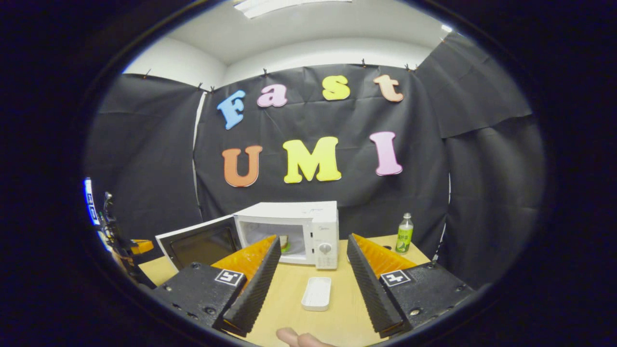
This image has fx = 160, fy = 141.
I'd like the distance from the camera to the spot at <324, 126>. The camera is 87.7 centimeters from the spot at <324, 126>.
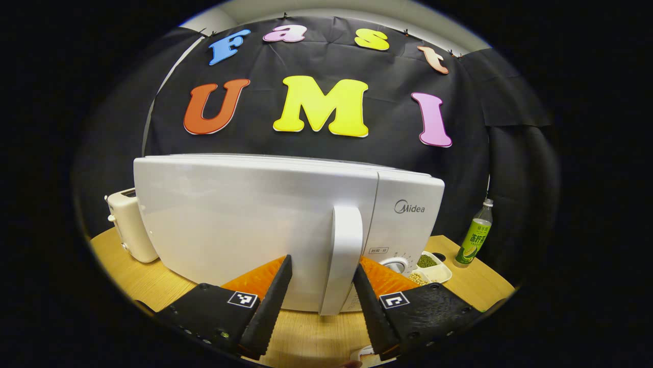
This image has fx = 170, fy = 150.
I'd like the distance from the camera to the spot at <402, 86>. The camera is 50.5 centimeters from the spot at <402, 86>.
